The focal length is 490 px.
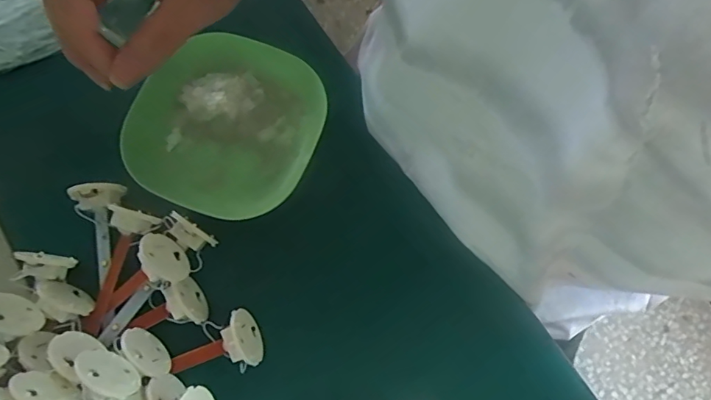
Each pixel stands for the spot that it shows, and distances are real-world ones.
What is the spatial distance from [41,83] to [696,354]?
1279 millimetres

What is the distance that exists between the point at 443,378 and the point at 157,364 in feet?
0.70

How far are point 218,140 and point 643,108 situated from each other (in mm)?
312

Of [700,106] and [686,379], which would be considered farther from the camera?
[686,379]

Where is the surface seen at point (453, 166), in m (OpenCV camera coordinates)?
(0.065, -0.022, 0.328)

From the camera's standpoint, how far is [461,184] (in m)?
0.33

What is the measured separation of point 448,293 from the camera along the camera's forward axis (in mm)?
420

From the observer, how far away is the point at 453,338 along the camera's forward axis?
15.88 inches

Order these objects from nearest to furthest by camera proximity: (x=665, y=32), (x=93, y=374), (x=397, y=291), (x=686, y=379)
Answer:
1. (x=665, y=32)
2. (x=93, y=374)
3. (x=397, y=291)
4. (x=686, y=379)

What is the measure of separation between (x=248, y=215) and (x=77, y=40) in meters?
0.16

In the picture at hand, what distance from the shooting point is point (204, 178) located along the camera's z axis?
0.38 m

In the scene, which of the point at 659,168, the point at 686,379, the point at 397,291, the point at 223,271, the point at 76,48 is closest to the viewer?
the point at 659,168

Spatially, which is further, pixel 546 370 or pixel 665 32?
pixel 546 370

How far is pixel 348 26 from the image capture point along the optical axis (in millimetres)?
1376

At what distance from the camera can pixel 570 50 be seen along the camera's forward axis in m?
0.20

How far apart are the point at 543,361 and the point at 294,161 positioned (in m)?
0.25

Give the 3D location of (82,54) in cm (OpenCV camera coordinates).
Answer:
(-13.4, -7.2, 24.3)

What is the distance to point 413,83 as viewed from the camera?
0.980 ft

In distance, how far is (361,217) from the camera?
16.97 inches

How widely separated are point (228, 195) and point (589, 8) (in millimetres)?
272

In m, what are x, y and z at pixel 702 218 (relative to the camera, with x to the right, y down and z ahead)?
(0.138, 0.007, 0.197)

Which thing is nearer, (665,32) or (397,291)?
(665,32)

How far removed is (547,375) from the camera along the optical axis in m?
0.38
